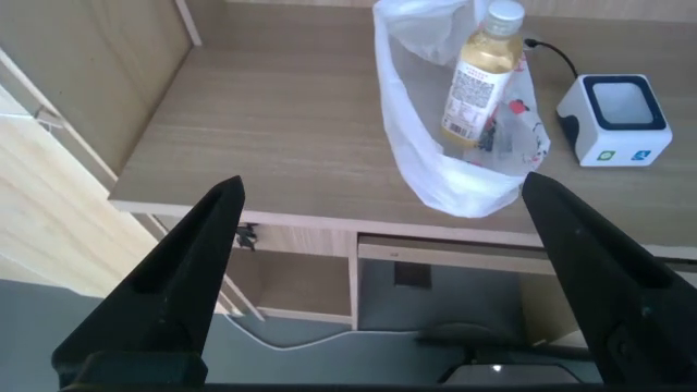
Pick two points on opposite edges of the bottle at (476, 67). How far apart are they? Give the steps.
Real span ~ 6.1 cm
Endpoints: (459, 59), (507, 83)
Span in the image = sqrt((507 - 459)**2 + (83 - 59)**2) = 54 px
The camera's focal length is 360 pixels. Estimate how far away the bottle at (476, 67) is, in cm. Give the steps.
Distance from the camera = focal length * real span / span in the image = 360 * 6.1 / 54 = 40.7 cm
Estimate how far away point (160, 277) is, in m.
0.089
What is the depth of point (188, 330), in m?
0.089
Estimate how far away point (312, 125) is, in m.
0.525
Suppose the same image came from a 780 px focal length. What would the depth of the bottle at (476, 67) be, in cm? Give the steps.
Distance from the camera = focal length * real span / span in the image = 780 * 6.1 / 54 = 88.1 cm
